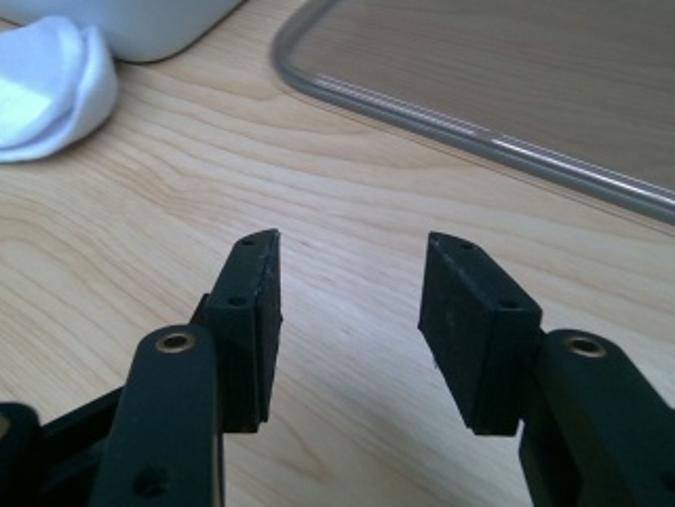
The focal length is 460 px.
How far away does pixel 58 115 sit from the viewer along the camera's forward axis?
0.634 ft

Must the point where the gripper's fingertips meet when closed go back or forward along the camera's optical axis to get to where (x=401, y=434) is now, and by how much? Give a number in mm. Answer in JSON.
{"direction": "forward", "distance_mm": 19}

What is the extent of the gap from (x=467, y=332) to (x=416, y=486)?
0.208ft

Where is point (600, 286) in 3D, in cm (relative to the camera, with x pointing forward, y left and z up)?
(15.4, -8.6, -1.1)

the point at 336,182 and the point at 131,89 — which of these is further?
the point at 131,89

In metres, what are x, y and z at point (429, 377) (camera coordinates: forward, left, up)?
(0.140, -0.028, -0.037)

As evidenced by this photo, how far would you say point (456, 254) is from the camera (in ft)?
0.31

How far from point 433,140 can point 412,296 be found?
0.07 metres

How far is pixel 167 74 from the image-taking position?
8.94 inches

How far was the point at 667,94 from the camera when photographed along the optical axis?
19.8 centimetres

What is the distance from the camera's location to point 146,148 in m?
0.20

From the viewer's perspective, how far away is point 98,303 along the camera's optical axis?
0.519 ft

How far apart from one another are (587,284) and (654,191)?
0.05m

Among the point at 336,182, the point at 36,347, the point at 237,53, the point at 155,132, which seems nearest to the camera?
the point at 36,347

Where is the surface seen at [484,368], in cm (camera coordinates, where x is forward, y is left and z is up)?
(7.7, -2.4, -1.9)

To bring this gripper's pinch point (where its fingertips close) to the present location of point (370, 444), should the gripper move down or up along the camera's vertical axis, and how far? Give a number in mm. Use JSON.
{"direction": "down", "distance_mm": 48}

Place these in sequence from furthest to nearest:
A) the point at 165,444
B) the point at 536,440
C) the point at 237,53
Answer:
the point at 237,53, the point at 536,440, the point at 165,444

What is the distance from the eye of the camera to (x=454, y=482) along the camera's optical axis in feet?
0.41

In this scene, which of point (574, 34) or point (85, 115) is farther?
point (574, 34)

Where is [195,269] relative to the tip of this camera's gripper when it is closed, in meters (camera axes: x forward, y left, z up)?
(0.051, 0.055, 0.001)

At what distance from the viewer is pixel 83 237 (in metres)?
0.17

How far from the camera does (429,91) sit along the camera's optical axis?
0.685 ft

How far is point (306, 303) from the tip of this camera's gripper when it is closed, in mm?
46

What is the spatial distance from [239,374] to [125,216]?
0.13 meters

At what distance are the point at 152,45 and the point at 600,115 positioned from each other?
208mm

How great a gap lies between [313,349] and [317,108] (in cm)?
11.4

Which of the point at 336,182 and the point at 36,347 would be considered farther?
the point at 336,182
